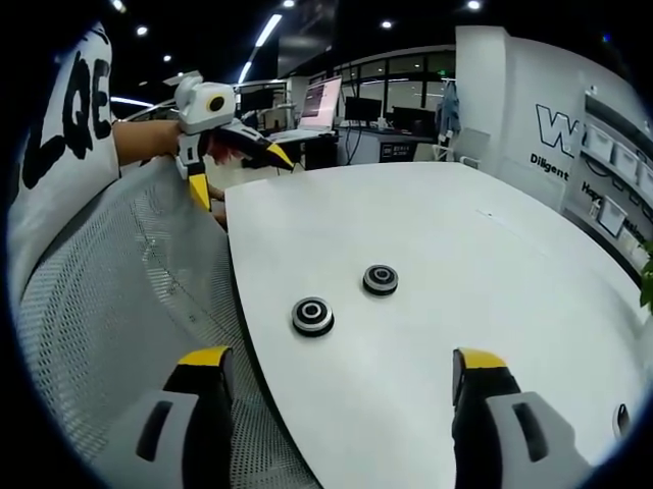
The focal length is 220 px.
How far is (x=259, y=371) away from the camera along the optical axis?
0.612 ft

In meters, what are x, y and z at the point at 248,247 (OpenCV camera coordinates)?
(-0.144, -0.005, 0.334)

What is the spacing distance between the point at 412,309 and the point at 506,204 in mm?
640

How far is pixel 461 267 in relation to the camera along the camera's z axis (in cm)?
30.1

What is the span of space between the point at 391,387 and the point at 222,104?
14.82 inches

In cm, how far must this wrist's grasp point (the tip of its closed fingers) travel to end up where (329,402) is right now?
7.6

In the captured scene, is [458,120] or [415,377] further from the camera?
[458,120]

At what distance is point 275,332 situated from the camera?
0.211 m

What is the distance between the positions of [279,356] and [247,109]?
11.091 ft

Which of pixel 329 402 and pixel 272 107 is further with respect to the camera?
pixel 272 107

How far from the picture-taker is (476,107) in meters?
1.560

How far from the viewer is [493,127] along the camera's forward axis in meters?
1.531

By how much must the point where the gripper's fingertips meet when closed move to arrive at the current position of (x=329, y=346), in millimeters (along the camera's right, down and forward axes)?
(-11, 35, 75)

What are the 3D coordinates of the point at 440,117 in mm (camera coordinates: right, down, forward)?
(1126, -1441, 1822)

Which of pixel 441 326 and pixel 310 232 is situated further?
pixel 310 232

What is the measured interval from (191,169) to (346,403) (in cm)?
32.7

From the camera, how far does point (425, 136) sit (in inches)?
80.20

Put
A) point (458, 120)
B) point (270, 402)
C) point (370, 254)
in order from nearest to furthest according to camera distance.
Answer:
point (270, 402)
point (370, 254)
point (458, 120)

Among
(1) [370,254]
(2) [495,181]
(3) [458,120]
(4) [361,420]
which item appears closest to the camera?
(4) [361,420]

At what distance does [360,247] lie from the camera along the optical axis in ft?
1.117

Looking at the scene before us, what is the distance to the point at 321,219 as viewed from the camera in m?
0.411

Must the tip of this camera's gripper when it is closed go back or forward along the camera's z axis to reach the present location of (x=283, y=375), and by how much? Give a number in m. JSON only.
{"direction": "forward", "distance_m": 0.047}

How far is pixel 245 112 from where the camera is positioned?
8.308ft

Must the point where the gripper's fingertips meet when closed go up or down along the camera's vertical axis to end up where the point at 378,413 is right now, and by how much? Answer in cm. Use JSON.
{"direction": "down", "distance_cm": 7.7}

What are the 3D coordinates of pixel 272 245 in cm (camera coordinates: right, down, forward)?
(-10.3, -0.9, 34.0)

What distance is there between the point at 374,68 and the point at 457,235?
4.167 meters

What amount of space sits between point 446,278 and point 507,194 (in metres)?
0.736
